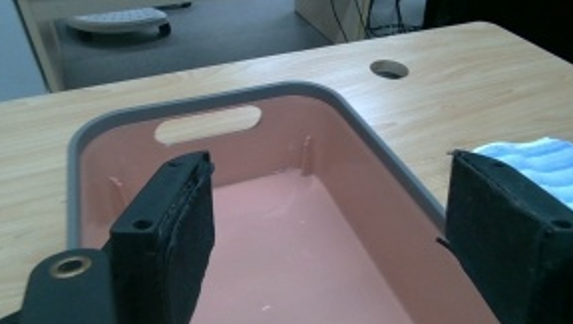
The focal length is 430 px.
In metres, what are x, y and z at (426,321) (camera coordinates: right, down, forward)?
(0.086, 0.098, 0.266)

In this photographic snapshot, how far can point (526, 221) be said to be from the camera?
73 millimetres

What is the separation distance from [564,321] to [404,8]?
6.928 ft

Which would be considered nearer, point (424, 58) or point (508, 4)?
point (424, 58)

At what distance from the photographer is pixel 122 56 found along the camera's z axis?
5.696ft

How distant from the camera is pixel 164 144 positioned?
331 millimetres

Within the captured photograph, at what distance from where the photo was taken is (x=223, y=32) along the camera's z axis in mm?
1940

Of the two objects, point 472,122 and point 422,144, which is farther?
point 472,122

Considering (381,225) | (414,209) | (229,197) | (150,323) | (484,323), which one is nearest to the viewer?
(150,323)

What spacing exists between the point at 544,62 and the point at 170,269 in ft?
2.119

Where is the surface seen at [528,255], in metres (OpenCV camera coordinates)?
(0.041, 0.016, 0.072)

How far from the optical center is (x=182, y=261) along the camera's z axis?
0.078 meters

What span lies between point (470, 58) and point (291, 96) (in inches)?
13.79

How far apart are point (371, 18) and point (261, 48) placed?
501 mm

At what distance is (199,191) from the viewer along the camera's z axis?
8.9 centimetres

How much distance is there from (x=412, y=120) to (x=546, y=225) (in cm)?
40.9

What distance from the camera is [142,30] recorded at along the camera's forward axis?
191.5 cm

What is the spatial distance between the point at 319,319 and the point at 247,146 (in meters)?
0.149

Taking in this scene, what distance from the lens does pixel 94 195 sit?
290 millimetres

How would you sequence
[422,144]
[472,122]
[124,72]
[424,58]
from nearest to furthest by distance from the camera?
[422,144], [472,122], [424,58], [124,72]

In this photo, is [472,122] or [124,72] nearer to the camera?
[472,122]

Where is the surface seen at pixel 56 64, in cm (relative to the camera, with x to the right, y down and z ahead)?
(-81.4, -34.5, 151.8)

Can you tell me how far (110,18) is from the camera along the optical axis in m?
1.783
